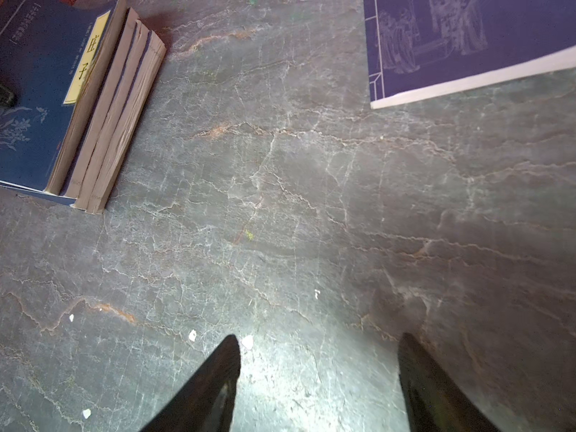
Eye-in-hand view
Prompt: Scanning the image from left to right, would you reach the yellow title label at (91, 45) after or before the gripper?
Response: before

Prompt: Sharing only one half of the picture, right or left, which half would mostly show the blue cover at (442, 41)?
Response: right

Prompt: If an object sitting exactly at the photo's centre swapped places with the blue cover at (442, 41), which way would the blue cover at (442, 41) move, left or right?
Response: left

